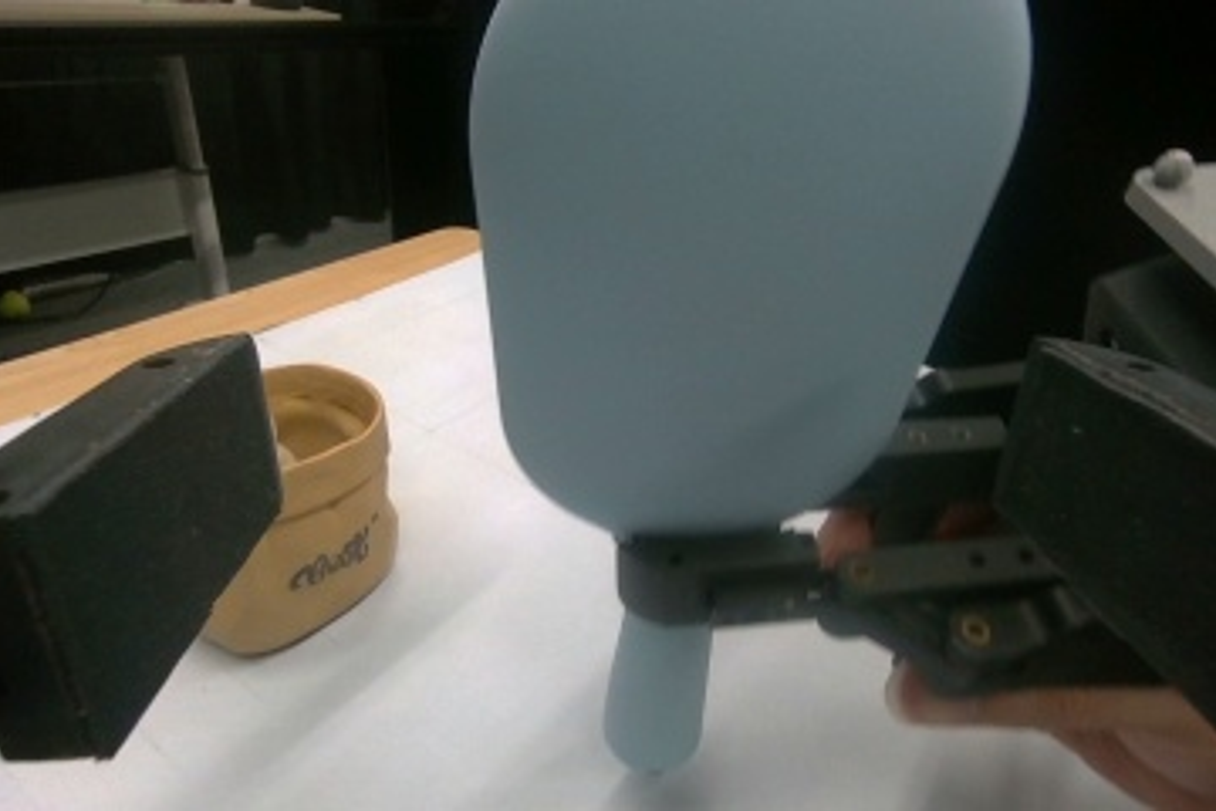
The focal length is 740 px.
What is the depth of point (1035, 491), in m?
0.077
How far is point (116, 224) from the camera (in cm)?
152.9
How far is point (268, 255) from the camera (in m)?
2.168
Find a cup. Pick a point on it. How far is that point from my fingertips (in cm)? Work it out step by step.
Where the fingertips would meet: at (634, 374), depth ≈ 10.8 cm
Cup: at (305, 505), depth ≈ 24.3 cm
Forward = object depth − fingertip depth = 24.3 − 10.8 = 13.5 cm
Right of the fingertips ≈ -10.3 cm
Down from the fingertips ≈ 3.7 cm
Straight-line distance = √(forward² + right² + down²) = √(13.5² + (-10.3)² + 3.7²) = 17.4 cm
